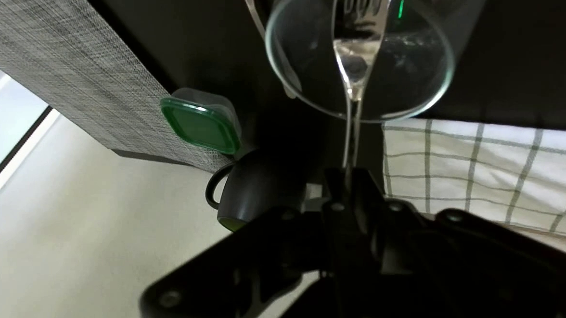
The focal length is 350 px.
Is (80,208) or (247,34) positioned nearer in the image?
(247,34)

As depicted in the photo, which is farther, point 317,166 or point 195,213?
point 195,213

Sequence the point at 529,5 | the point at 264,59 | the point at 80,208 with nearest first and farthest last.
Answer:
the point at 529,5
the point at 264,59
the point at 80,208

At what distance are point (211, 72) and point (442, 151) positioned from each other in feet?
0.783

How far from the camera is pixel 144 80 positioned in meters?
0.408

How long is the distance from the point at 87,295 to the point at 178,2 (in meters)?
0.511

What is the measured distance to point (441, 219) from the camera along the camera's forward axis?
12.2 centimetres

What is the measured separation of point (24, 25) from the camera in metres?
0.378

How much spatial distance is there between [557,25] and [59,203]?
0.844 metres

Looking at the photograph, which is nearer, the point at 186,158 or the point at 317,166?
the point at 317,166

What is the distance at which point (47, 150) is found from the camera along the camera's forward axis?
2.903ft

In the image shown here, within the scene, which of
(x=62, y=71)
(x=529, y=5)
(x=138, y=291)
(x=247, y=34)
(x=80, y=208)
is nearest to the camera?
(x=529, y=5)

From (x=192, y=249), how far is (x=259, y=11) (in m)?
0.397

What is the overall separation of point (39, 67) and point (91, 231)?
320 mm

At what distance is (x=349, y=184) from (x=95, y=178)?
0.723m

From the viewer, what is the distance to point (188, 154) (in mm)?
574

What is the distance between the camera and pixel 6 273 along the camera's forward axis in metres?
0.689

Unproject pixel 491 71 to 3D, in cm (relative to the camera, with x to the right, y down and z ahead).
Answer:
(14.2, -6.0, 24.2)

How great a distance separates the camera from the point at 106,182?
2.364 feet

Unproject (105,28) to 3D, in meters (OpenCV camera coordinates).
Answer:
(-0.177, -0.130, 0.349)

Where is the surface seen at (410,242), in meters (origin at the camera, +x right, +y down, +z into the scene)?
(0.036, 0.024, 0.101)

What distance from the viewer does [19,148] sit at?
95.2 centimetres

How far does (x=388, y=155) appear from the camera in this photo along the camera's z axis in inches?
13.66
